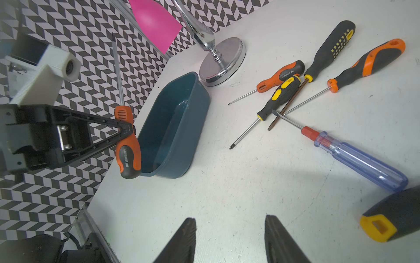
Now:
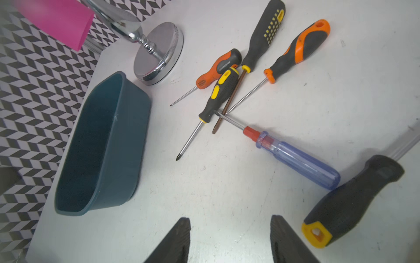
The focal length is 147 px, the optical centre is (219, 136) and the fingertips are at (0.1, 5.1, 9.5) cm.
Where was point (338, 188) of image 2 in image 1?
[404, 191]
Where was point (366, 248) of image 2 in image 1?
out of view
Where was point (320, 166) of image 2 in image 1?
[386, 168]
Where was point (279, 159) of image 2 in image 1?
[337, 158]
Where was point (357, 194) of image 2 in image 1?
out of view
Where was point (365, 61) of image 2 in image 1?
out of view
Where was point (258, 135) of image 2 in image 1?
[317, 134]
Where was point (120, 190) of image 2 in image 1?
[178, 166]
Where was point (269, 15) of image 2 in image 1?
[339, 34]
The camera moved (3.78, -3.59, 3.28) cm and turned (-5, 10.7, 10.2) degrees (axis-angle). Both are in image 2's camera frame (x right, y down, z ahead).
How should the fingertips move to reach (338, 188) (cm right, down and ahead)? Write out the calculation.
In image 1: (404, 191)
Lens distortion: small
With the camera's turn undone = (404, 191) rotated by (5, -10.7, -10.2) degrees = (348, 144)
Shift in y = 144 − 188 = -44 px
Pixels from centre = 144 − 136 = 8 px
Depth = (focal length × move down − pixels from centre × move ahead) / shift = (147 × (-3.59) − 8 × 3.28) / (-44) = (-527.73 − 26.24) / (-44) = -553.97 / (-44) = 12.6 cm
Right of the camera ≈ 10.1 cm
Down from the camera ≈ 4.1 cm
Offset = (right, down, depth) − fingertips = (10.1, 4.1, 12.6) − (0.1, 5.1, 9.5) = (10.0, -1.0, 3.1) cm
Between the fingers? no
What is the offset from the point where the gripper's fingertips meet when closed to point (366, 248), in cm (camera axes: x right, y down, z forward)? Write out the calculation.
In image 1: out of view, so can't triangulate
Estimated depth ≈ 11.2 cm
Right of the camera ≈ 11.2 cm
Down from the camera ≈ 8.0 cm
Offset = (right, down, depth) − fingertips = (11.2, 8.0, 11.2) − (0.1, 5.1, 9.5) = (11.1, 2.9, 1.7) cm
Between the fingers? no
